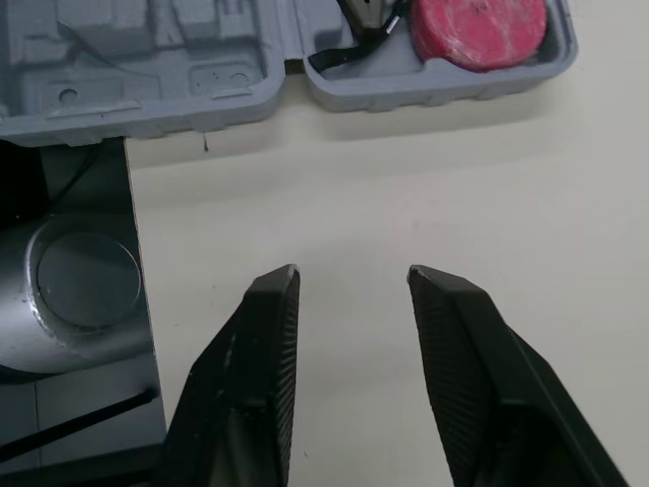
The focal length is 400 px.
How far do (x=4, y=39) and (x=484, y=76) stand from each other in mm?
191

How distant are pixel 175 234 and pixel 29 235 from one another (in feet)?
0.52

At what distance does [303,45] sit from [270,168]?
2.00 inches

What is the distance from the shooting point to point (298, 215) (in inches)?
6.25

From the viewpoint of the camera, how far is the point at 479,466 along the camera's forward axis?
6.3cm

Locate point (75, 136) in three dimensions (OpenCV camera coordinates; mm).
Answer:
(-94, -42, 147)

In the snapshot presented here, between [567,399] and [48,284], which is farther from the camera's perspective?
[48,284]

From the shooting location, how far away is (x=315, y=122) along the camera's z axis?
16.5cm

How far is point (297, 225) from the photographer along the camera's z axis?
0.517 ft

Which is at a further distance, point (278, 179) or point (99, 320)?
point (99, 320)

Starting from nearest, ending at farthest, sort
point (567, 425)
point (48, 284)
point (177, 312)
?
1. point (567, 425)
2. point (177, 312)
3. point (48, 284)

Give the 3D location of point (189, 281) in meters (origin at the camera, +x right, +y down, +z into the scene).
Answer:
(-0.052, 0.013, 0.151)

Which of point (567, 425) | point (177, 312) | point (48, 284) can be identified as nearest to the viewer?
point (567, 425)

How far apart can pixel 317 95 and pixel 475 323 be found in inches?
4.74

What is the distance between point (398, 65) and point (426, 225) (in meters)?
0.07

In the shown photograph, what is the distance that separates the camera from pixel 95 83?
15.5cm

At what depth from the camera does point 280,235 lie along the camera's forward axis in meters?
0.16

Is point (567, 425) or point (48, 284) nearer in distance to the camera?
point (567, 425)

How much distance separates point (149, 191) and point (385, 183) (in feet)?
0.31

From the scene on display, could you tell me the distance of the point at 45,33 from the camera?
155mm

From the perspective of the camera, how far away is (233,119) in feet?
0.51

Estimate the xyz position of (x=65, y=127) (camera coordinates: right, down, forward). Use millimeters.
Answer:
(-94, -44, 141)

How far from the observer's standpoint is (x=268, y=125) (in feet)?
0.53
